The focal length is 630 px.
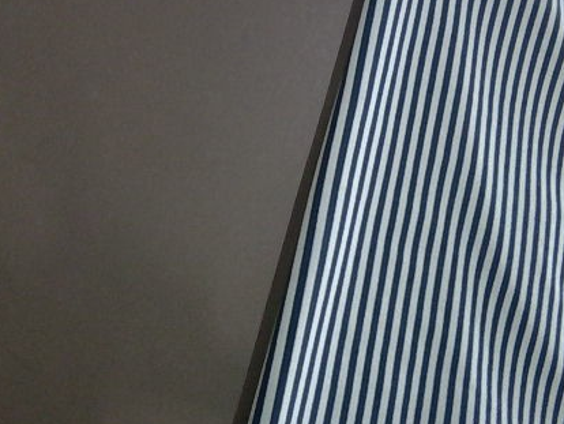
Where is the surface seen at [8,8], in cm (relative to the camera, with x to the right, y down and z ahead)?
(-9.1, -6.8, 22.2)

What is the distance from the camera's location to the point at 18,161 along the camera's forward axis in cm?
21.3

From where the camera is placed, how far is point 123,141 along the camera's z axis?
0.23 meters

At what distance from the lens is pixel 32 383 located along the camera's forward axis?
20.1cm

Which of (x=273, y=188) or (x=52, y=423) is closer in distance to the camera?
(x=52, y=423)

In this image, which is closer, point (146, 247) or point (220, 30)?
point (146, 247)

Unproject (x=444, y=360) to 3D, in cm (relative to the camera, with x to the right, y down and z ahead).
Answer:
(6.8, 6.2, 26.0)

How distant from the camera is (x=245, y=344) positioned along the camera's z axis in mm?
229

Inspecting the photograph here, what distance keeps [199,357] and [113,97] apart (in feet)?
0.32

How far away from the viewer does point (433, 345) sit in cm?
26.0

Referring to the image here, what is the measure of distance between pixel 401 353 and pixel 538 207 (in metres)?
0.11

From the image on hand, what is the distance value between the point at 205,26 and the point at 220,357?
0.414 ft

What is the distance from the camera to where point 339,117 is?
26.5 cm

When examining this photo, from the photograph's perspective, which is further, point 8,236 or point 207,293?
point 207,293

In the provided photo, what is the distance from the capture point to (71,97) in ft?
0.73

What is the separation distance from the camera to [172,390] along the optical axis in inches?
8.48

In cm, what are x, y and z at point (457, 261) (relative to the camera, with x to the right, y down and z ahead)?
(7.7, 2.2, 27.4)

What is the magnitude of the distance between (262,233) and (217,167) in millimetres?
30

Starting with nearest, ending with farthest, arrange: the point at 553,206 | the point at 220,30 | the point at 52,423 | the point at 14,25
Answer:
the point at 52,423, the point at 14,25, the point at 220,30, the point at 553,206

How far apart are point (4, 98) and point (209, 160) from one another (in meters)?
0.07

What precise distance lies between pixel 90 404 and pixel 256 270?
73 mm

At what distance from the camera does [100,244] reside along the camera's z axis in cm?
21.7

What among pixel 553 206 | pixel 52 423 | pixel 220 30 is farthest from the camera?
pixel 553 206
